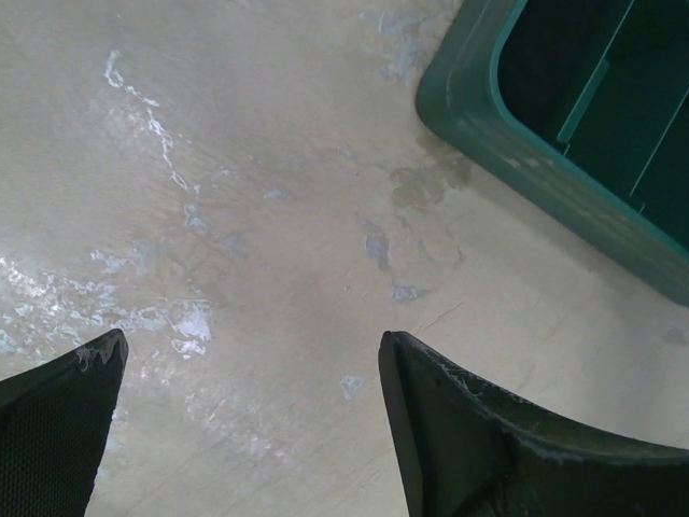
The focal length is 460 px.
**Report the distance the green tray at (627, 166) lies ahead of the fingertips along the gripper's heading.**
About 0.130 meters

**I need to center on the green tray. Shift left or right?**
Right

